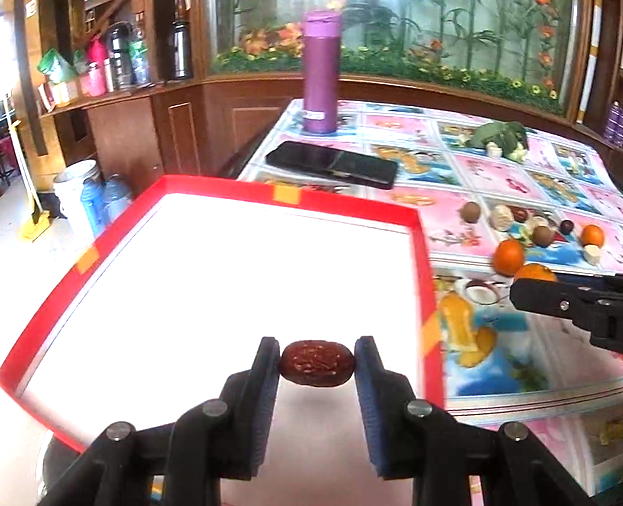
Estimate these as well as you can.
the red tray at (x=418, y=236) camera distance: 27.1 cm
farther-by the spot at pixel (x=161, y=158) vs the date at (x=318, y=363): 128.5 cm
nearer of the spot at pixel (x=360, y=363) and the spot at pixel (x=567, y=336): The spot at pixel (x=360, y=363)
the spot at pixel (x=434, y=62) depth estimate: 120.4 cm
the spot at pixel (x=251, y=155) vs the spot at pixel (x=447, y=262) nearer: The spot at pixel (x=447, y=262)
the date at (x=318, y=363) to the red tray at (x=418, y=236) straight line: 19.0 cm
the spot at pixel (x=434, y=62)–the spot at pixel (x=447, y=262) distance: 133.1 cm
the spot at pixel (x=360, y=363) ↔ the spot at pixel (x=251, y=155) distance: 38.7 cm
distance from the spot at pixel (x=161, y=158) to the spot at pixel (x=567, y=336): 160.3 cm
